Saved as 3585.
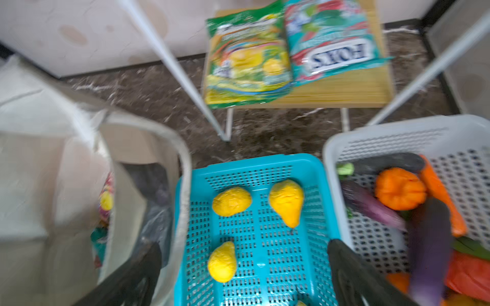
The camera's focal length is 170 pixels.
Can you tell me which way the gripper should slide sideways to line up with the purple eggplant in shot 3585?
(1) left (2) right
2
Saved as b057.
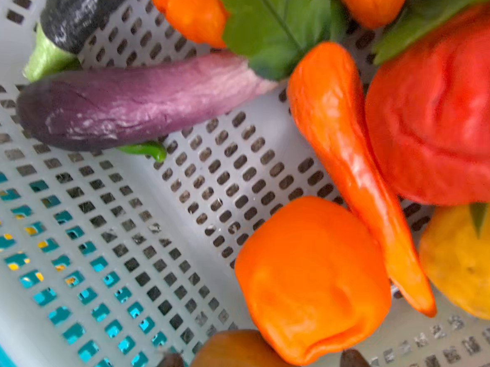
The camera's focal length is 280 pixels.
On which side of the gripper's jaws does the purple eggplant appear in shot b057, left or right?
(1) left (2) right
1
